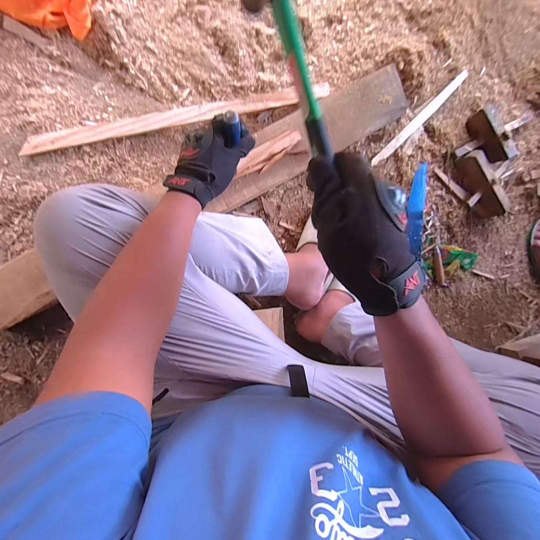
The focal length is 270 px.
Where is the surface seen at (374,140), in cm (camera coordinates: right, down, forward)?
(26.5, -32.9, 68.1)

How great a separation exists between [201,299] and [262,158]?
365 millimetres

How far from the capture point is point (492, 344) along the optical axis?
0.79 meters

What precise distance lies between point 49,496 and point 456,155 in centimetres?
94.5

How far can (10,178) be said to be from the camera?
58.5 cm

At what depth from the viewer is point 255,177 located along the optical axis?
2.019 feet

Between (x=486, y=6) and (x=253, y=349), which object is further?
(x=486, y=6)

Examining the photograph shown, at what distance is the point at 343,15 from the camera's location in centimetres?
68.7

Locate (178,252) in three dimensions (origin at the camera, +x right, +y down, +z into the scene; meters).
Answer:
(-0.126, -0.025, 0.371)

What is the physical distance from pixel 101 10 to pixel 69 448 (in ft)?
2.73

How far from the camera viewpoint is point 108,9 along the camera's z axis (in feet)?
1.95

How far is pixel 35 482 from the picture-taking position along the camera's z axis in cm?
16.6

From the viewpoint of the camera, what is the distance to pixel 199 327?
15.86 inches

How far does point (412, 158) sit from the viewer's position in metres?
0.71

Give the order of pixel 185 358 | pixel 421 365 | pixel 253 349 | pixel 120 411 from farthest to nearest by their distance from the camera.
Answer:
pixel 253 349 → pixel 185 358 → pixel 421 365 → pixel 120 411

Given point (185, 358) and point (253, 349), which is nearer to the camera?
point (185, 358)

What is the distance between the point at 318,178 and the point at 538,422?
1.555 ft

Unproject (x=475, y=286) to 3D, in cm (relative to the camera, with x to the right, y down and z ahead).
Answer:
(59.5, 4.8, 77.9)

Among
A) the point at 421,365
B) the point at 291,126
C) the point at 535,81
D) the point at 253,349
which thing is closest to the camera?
the point at 421,365

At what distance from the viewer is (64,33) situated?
0.59m

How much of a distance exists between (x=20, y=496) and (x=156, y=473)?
81 mm

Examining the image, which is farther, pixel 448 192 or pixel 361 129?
pixel 448 192

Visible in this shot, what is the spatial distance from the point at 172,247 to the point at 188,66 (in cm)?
53.8
